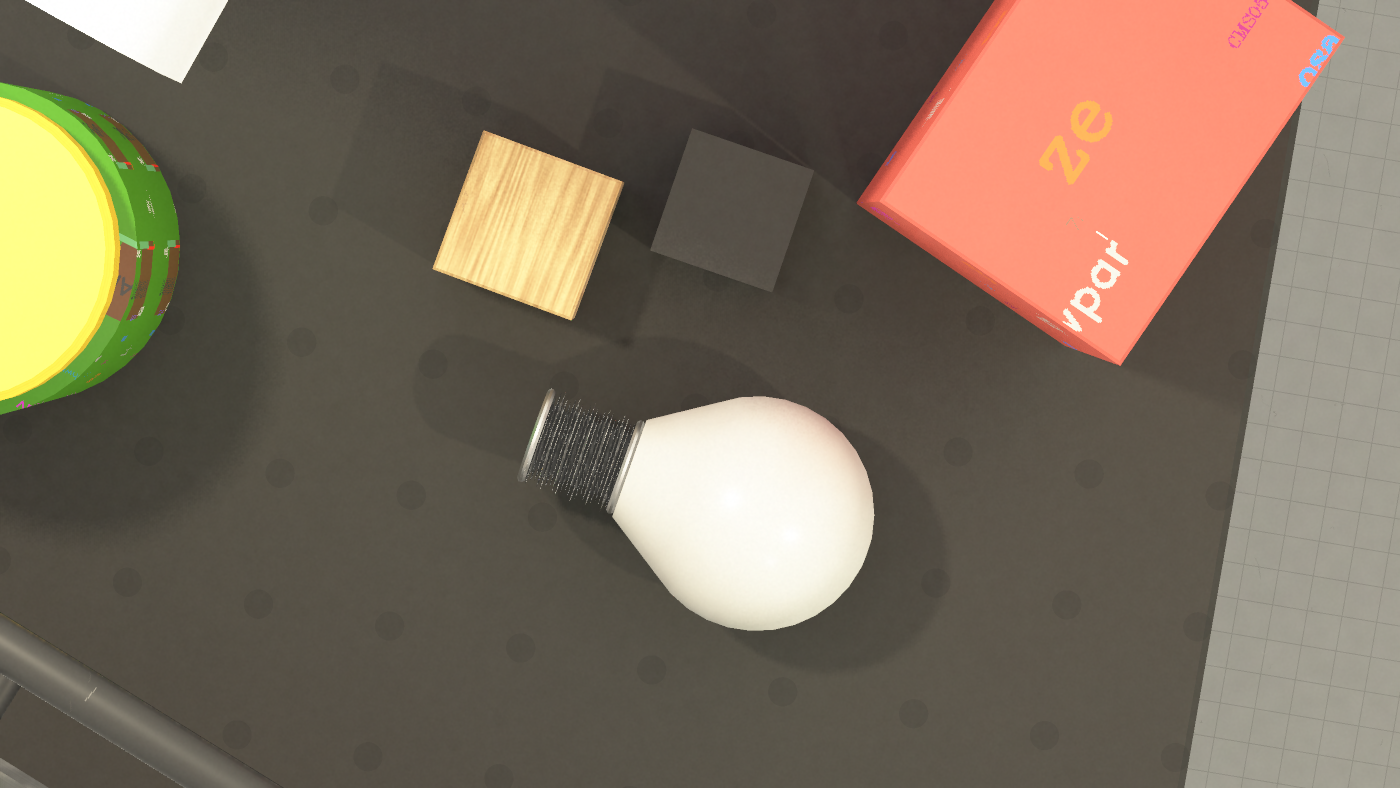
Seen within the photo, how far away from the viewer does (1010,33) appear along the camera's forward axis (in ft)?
3.708

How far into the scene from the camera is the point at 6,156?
1.183 metres

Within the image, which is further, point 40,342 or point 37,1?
point 40,342

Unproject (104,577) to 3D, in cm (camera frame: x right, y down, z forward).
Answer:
(-15.4, 4.8, 131.1)

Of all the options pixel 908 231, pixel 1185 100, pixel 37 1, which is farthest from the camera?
pixel 908 231

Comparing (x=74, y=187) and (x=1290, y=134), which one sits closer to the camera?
(x=74, y=187)

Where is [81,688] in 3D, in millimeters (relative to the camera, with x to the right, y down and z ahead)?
(-130, 62, 1065)

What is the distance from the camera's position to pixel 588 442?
1.273m

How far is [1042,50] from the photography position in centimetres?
113.0

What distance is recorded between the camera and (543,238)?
1.271 metres

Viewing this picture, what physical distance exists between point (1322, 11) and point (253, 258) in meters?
0.738

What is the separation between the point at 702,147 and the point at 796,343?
0.212ft

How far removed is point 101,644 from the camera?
4.304 ft

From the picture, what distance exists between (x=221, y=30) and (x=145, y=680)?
0.170 meters

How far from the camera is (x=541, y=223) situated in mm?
1271

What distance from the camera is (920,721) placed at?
4.306 feet

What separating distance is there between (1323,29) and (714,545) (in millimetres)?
219
